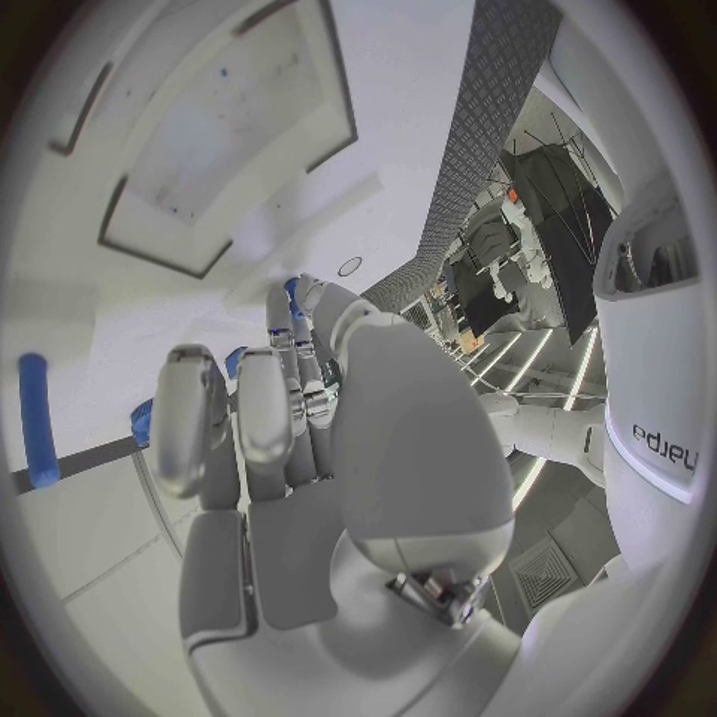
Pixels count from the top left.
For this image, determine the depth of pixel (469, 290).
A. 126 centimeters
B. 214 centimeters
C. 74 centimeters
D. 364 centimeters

B

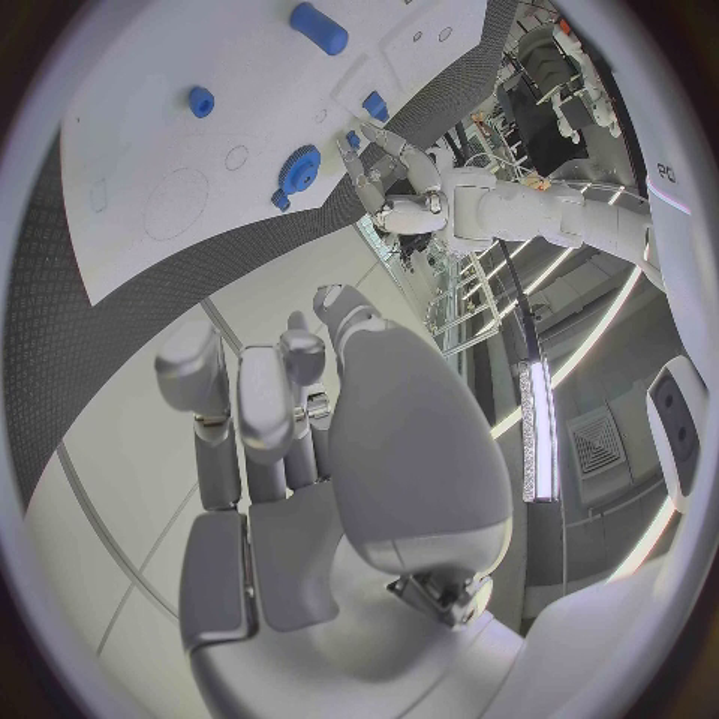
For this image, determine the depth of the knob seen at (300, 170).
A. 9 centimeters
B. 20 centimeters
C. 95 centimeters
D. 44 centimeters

B

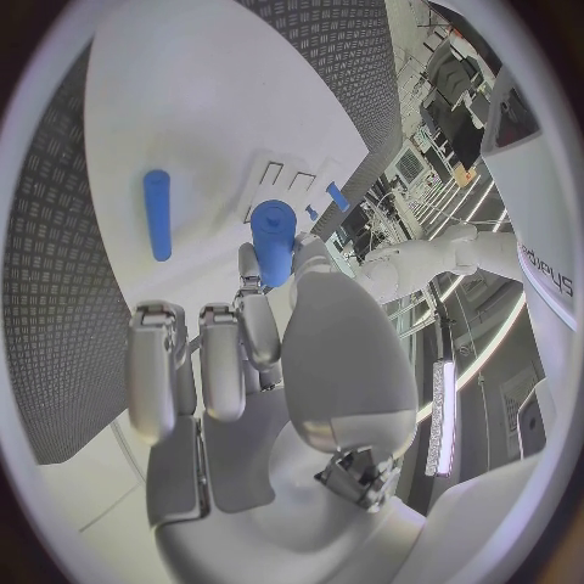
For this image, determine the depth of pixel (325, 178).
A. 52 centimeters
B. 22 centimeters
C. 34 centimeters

B

